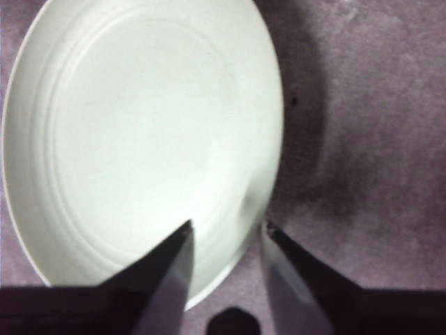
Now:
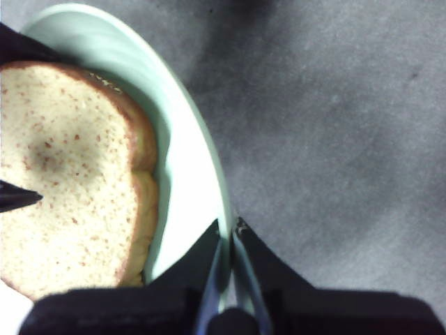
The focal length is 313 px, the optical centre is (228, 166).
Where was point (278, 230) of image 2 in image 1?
hidden
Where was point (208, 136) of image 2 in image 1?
moved
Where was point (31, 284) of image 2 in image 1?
out of view
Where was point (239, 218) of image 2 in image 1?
on the gripper
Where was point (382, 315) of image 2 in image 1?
on the gripper
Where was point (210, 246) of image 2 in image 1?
on the gripper
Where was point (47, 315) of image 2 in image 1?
on the gripper
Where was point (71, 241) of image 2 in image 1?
out of view
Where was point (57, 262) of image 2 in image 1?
out of view
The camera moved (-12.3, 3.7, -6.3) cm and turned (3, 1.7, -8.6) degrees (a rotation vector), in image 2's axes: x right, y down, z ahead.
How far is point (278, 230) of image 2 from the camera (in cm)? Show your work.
Match in image 1: hidden, so can't triangulate
Estimated depth ≈ 25.1 cm
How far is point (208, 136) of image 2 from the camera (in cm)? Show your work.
Match in image 1: it moved, so can't triangulate
Estimated depth ≈ 11.3 cm
